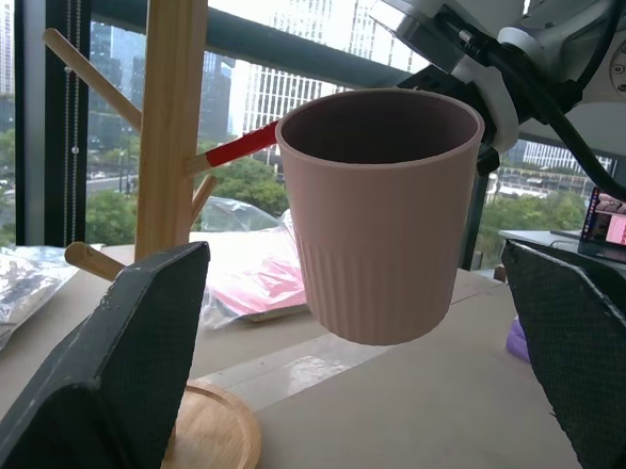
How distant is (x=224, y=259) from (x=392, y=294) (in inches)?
17.07

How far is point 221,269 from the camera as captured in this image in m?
0.535

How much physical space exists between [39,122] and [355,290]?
71.2cm

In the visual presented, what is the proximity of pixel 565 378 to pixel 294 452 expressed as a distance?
234 mm

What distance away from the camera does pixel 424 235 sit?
13.5 cm

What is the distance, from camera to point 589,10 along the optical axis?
0.239 metres

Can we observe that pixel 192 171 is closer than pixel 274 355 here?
Yes

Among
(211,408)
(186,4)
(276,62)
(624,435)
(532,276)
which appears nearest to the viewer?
(624,435)

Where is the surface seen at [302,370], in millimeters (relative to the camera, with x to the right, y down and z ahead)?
(-9, 121, 377)

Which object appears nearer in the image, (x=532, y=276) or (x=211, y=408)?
(x=532, y=276)

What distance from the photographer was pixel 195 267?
3.66 inches

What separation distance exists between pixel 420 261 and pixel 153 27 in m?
0.173

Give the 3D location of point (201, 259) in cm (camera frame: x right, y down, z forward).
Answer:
(-2.5, 0.6, 9.6)

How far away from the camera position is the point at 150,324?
7.0 cm

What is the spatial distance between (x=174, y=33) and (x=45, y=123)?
22.89 inches

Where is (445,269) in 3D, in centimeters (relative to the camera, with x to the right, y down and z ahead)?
(4.7, 1.2, 15.1)

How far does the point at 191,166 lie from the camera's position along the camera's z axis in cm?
22.6

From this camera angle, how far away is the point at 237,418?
0.920ft

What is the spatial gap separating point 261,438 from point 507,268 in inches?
9.23

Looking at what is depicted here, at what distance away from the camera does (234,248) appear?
0.589 metres

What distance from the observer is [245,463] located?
9.49 inches

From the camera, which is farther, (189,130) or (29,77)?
(29,77)

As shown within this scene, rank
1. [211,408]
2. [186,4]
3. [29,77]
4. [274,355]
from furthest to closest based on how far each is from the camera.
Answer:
[29,77]
[274,355]
[211,408]
[186,4]
